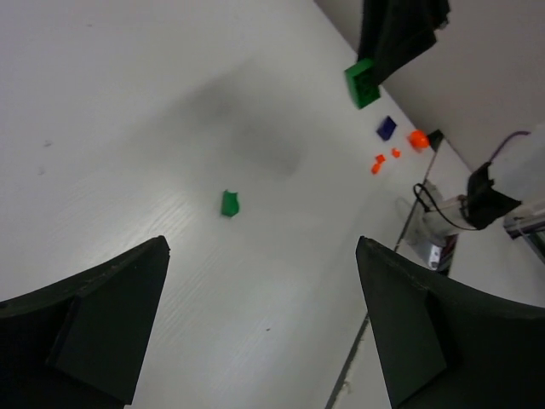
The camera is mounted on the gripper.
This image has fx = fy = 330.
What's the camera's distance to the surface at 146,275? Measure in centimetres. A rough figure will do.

13 centimetres

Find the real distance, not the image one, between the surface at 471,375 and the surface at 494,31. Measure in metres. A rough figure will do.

0.84 metres

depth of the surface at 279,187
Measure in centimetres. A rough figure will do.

49 centimetres

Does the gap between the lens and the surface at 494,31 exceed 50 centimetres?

yes

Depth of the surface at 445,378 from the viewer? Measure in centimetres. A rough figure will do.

7 centimetres

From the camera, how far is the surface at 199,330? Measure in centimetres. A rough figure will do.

35 centimetres

